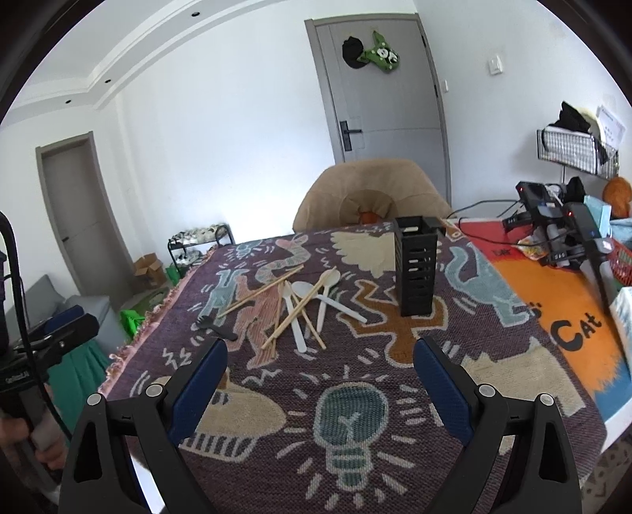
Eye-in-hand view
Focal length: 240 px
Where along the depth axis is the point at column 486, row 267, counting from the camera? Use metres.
0.374

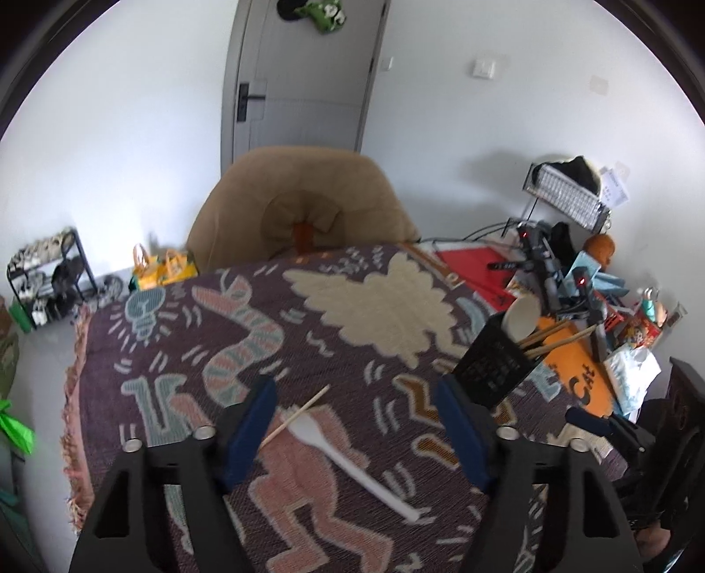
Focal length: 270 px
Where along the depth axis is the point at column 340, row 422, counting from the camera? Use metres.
0.278

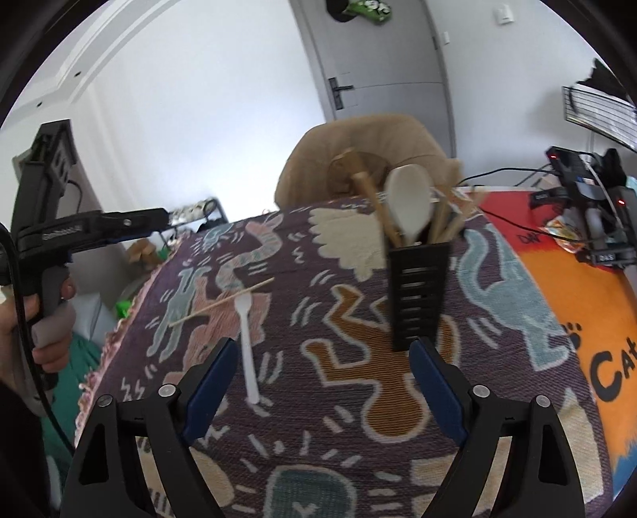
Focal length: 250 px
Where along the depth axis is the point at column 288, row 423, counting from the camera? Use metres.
0.193

